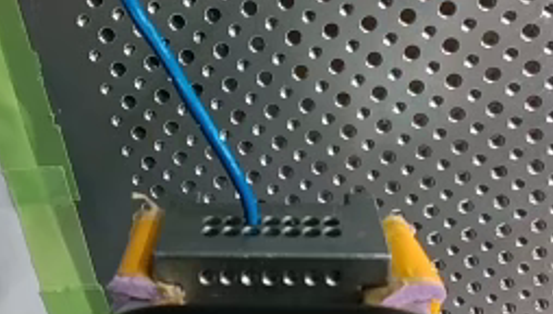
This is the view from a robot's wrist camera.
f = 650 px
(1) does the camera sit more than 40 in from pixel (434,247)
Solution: no
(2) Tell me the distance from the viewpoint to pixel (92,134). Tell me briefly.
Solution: From where the picture was taken, pixel (92,134) is about 15.1 in away.
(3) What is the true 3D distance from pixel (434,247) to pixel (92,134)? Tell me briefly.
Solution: Pixel (92,134) lies at a distance from pixel (434,247) of about 8.5 in.
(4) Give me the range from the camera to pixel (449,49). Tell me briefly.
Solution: Pixel (449,49) lies at roughly 13.8 in from the camera.
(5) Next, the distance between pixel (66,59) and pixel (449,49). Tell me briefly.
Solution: The Euclidean distance from pixel (66,59) to pixel (449,49) measures 8.3 in.
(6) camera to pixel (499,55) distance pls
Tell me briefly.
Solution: From where the picture was taken, pixel (499,55) is about 13.7 in away.
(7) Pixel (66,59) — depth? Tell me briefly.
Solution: Pixel (66,59) lies at roughly 14.2 in from the camera.
